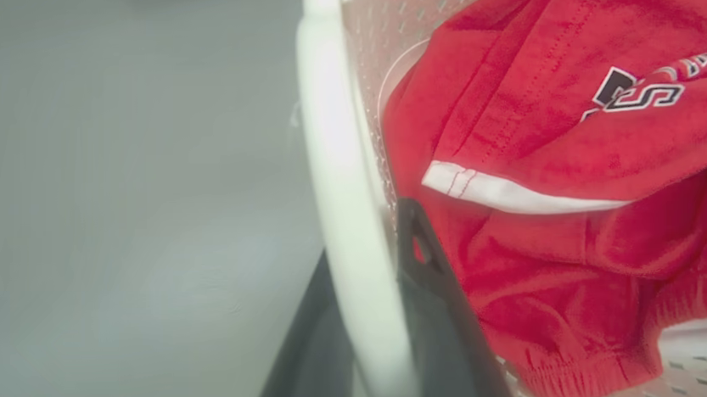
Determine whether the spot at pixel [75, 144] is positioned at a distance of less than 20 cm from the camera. No.
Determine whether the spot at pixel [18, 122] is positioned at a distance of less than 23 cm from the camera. No.
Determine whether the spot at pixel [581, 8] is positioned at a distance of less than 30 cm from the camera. Yes.
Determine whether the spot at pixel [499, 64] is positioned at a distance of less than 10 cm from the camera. No.
